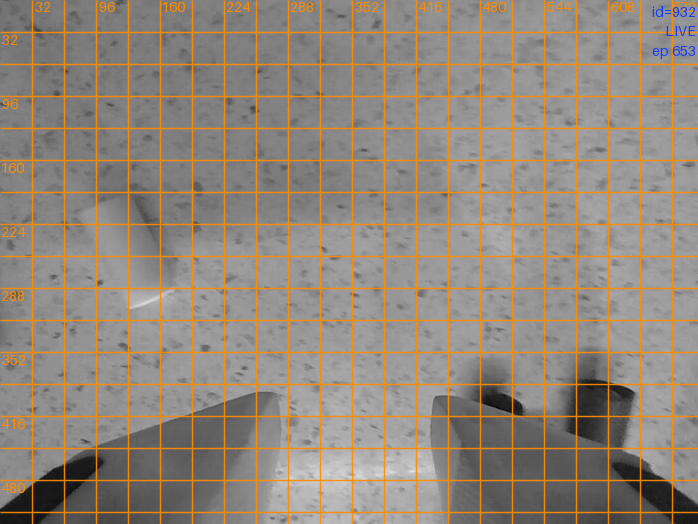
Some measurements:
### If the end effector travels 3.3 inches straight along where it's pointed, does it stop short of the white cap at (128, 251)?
no

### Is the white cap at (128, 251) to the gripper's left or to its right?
left

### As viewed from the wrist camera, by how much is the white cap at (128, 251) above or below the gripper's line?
0.8 inches up

